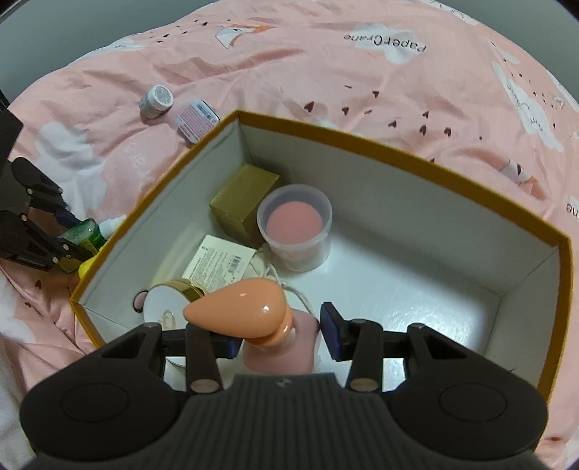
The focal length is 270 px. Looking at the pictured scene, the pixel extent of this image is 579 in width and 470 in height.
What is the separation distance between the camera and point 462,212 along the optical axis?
0.160 m

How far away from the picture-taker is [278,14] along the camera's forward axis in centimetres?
43.3

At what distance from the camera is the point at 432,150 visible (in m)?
0.250

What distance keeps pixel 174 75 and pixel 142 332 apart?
391 millimetres

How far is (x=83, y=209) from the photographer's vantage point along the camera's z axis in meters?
0.269

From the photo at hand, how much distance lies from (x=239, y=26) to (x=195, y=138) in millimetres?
306

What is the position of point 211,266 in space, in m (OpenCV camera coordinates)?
(-0.066, 0.020, 0.238)

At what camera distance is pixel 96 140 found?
0.279 m

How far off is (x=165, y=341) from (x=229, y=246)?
0.164 m

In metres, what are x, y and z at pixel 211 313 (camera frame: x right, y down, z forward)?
(-0.026, 0.024, 0.091)

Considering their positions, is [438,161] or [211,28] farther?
[211,28]

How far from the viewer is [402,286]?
227mm

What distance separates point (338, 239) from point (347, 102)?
17.4 centimetres

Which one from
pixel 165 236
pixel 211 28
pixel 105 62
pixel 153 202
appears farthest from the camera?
pixel 211 28

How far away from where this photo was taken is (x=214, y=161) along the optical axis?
0.222 m

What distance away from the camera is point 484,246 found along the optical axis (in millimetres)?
169

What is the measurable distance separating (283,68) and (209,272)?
282 mm

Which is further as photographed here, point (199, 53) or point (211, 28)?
point (211, 28)

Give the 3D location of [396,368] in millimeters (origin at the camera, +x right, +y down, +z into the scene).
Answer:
(93, 104, 195)

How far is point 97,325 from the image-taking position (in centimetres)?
15.6

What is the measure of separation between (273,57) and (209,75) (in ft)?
0.332

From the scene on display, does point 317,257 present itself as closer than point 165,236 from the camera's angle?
No

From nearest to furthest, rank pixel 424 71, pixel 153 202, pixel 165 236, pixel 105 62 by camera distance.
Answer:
pixel 153 202 < pixel 165 236 < pixel 105 62 < pixel 424 71
